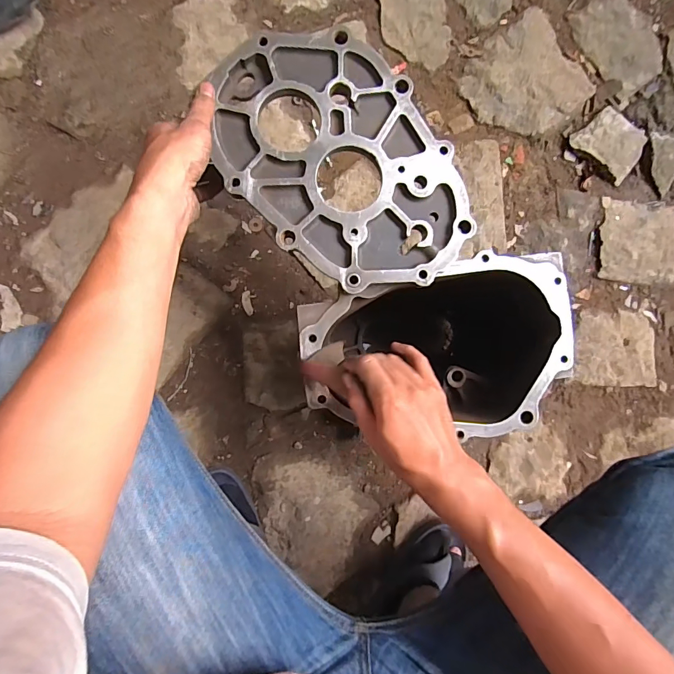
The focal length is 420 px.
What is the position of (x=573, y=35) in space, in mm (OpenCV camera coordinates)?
(391, -497, 690)

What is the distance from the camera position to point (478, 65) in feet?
2.16

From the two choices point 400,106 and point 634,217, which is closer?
point 400,106

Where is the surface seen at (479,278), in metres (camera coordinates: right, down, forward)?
(0.216, -0.088, 0.633)

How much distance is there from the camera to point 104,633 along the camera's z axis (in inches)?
10.40

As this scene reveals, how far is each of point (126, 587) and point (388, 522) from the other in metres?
0.45

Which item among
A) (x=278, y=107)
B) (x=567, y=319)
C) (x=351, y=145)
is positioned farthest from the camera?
(x=278, y=107)

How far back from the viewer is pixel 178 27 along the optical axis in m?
0.59

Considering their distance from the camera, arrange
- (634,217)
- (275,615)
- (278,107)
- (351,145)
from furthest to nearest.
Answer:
(634,217) > (278,107) > (351,145) > (275,615)

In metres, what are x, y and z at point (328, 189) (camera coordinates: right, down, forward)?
(-0.013, -0.224, 0.634)

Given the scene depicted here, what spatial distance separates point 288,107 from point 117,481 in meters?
0.56

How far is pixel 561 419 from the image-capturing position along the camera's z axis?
71.4 centimetres

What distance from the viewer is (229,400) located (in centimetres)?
61.9

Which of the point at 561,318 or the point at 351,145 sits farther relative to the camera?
the point at 561,318

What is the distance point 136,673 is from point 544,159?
0.83 m

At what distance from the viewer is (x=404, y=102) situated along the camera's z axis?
0.39 meters

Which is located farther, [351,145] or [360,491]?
[360,491]

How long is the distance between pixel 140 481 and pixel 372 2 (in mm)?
735

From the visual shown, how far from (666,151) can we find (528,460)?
0.58 m

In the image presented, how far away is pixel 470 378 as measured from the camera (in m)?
0.52

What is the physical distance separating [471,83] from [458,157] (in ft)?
0.38

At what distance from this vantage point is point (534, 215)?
2.305 feet

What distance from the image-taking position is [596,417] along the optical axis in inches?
28.59
